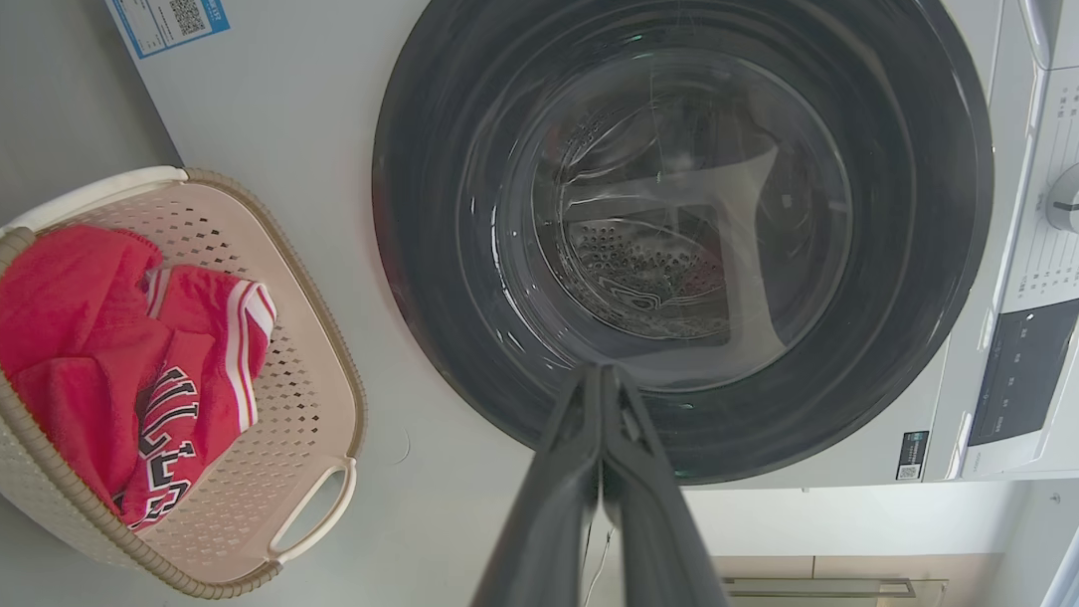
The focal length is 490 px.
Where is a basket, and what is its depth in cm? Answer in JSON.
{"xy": [310, 387], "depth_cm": 44.4}
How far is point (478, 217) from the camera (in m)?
0.399
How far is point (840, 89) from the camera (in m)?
0.320
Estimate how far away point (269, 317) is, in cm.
39.8
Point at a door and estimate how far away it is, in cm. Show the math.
Position in the image: (926, 197)
Edge pixels: (375, 217), (989, 217)
Size in the image = 989 − 375 = 614 px
Actual size ≈ 44.5 cm
Distance = focal length × actual size / size in the image = 490 × 44.5 / 614 = 35.5 cm
